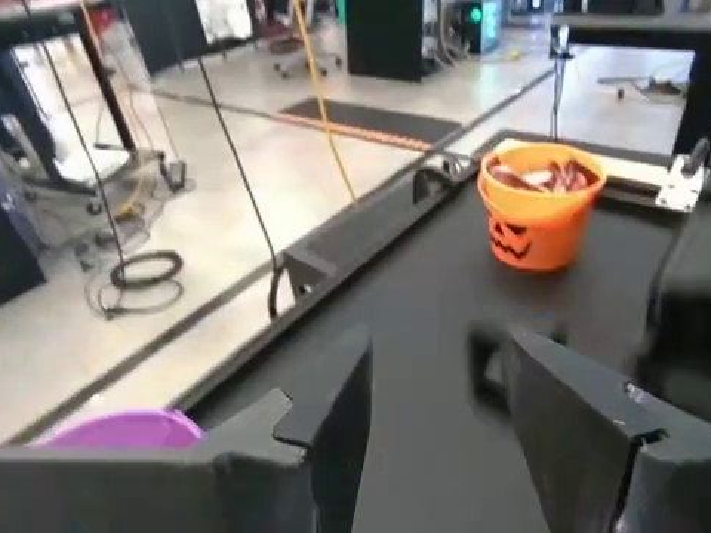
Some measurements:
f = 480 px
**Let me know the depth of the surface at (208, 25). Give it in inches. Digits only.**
212.6

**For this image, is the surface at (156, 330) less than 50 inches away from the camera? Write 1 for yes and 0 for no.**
0

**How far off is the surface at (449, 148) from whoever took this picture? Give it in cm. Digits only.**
299.6

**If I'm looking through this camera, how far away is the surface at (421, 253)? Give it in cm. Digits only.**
64.6

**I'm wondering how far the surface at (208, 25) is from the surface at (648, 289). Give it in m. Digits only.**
5.880

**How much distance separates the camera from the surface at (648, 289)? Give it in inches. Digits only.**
21.2

